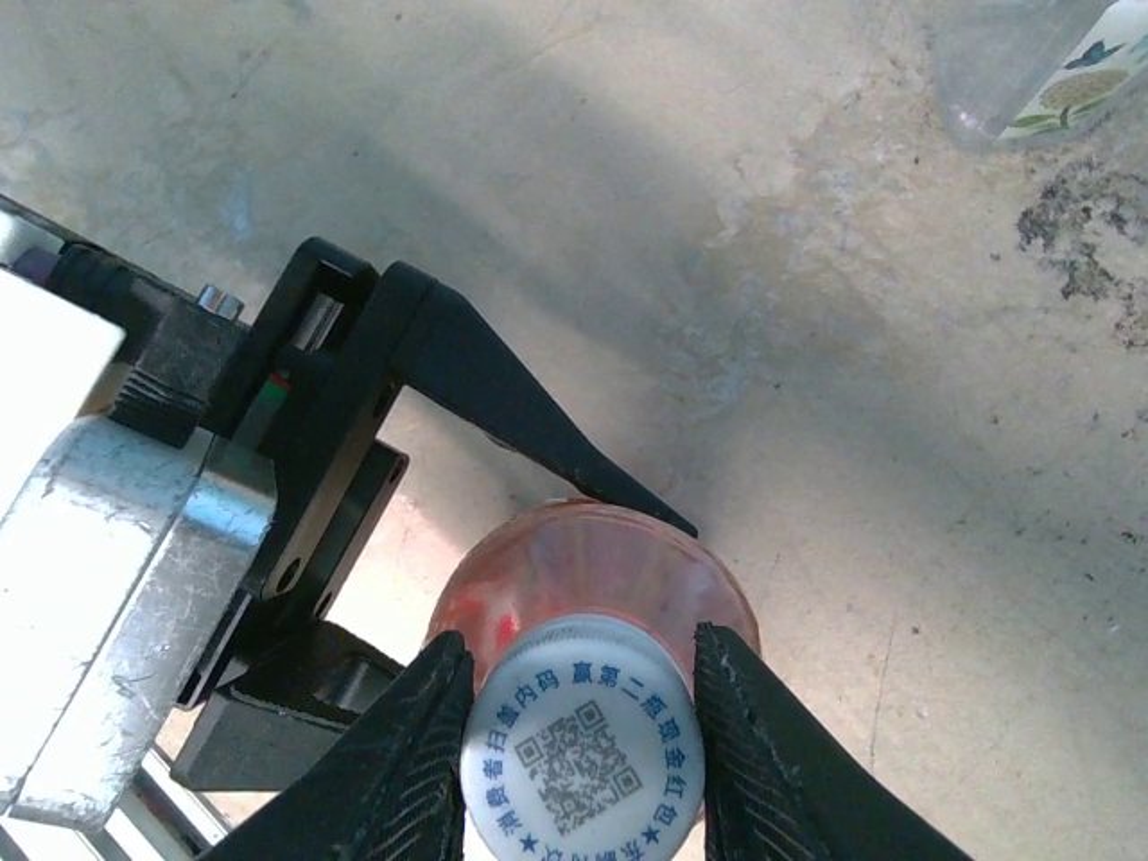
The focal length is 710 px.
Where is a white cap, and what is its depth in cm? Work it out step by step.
Location: (583, 761)
Edge pixels: (465, 738), (700, 738)
Apparent size = 700 - 465 = 235 px
Real size ≈ 2.9 cm
Depth = focal length × real size / apparent size = 710 × 2.9 / 235 = 8.8 cm
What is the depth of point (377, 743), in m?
0.064
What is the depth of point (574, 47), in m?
0.305
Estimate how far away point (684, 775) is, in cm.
8.6
